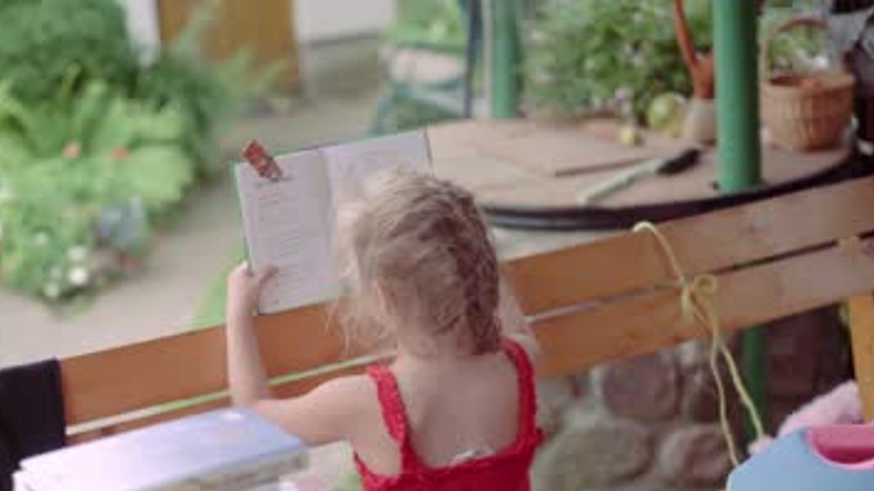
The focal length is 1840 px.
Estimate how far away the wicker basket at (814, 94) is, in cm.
407.0
